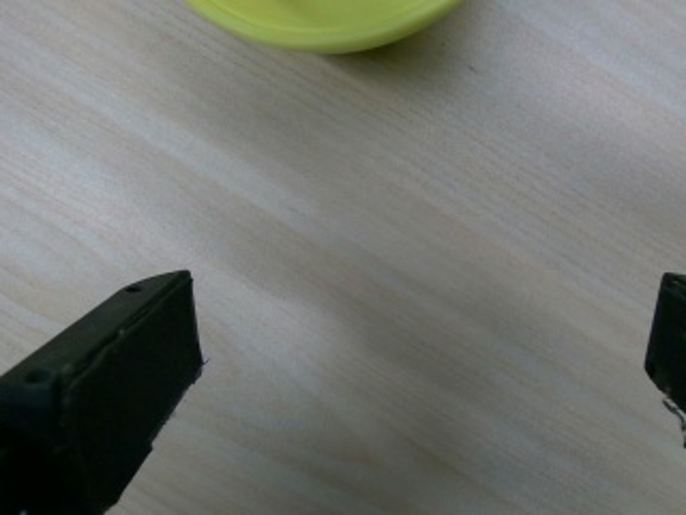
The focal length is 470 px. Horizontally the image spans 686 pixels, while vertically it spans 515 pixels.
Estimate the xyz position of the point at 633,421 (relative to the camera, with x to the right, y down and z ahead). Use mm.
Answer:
(83, 47, 127)

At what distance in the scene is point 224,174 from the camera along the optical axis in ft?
0.442

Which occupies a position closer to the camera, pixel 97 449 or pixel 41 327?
pixel 97 449

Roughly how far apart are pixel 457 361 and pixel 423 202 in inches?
1.82

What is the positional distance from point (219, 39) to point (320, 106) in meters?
0.034

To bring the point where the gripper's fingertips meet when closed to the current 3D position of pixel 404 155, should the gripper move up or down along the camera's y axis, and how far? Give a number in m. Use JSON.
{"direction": "up", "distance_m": 0.035}

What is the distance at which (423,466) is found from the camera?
0.445 ft

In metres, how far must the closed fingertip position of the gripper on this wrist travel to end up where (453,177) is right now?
0.035

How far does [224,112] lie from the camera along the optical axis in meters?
0.133

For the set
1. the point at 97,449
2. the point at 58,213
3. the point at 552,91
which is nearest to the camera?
the point at 97,449

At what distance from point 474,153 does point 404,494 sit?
0.101 meters

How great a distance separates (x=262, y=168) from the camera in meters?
0.133

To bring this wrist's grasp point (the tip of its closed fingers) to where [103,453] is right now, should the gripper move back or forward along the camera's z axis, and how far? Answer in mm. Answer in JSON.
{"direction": "back", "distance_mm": 45}

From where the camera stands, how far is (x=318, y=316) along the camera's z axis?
0.444 feet

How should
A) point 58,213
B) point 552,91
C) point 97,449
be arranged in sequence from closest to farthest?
1. point 97,449
2. point 552,91
3. point 58,213

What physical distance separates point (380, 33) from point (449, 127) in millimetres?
47

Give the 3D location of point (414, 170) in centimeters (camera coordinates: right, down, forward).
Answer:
(2.0, -2.4, 12.8)

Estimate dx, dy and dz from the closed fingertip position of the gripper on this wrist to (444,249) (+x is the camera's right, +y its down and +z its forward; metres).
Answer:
(0.011, -0.009, 0.017)

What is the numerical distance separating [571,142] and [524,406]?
7.5 centimetres

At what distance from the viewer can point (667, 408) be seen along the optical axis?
12.5cm

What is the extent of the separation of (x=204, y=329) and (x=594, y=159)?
0.120 meters

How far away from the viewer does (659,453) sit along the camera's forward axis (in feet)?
0.415

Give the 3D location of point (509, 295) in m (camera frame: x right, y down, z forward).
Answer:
(0.047, 0.011, 0.128)

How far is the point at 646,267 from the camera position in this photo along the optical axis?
122 millimetres

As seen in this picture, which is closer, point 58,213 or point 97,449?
point 97,449

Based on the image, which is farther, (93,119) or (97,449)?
(93,119)

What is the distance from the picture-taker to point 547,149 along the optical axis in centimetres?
12.3
